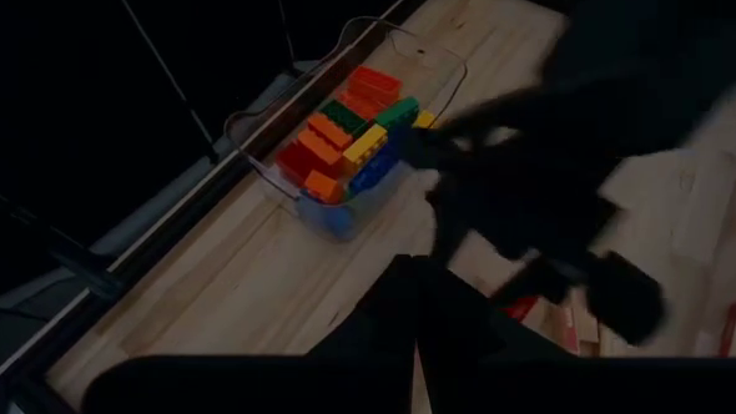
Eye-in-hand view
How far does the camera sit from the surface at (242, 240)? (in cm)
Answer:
Roughly 47.6 cm
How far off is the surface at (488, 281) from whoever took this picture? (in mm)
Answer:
Roughly 447 mm
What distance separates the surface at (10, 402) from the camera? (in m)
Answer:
Roughly 0.373 m
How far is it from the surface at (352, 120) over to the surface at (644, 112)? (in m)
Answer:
Roughly 0.405 m
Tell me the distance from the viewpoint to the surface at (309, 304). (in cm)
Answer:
Roughly 43.6 cm
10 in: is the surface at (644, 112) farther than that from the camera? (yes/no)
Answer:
No
